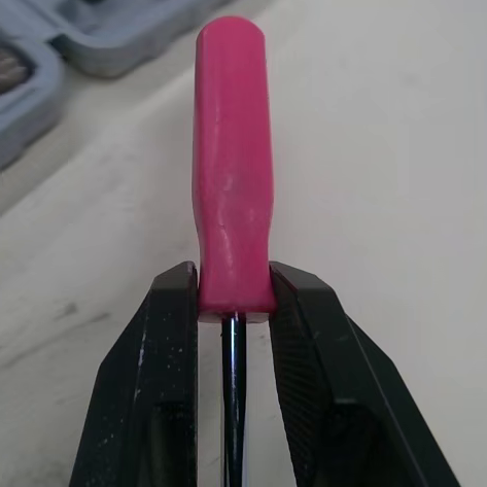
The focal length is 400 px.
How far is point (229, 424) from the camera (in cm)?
8.5
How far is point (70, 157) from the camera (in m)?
0.143
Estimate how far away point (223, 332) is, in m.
0.093
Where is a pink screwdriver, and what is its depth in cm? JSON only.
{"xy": [231, 199], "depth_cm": 9.7}
